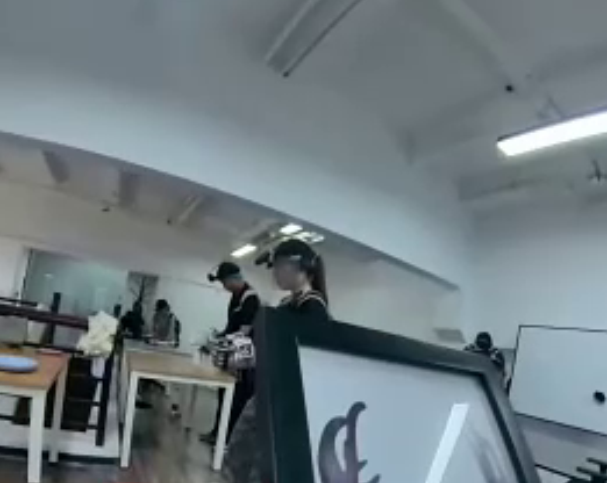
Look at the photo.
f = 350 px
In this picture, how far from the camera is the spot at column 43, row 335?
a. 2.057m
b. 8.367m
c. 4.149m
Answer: a
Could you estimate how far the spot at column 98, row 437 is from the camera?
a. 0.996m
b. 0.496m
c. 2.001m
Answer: c
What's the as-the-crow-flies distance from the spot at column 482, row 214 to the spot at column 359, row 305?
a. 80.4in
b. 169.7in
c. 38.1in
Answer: a
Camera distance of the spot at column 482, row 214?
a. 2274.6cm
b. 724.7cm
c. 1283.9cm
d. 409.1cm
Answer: d
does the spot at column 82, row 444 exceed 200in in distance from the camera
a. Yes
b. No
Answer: b
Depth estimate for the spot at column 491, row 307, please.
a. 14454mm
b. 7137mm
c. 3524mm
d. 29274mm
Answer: c
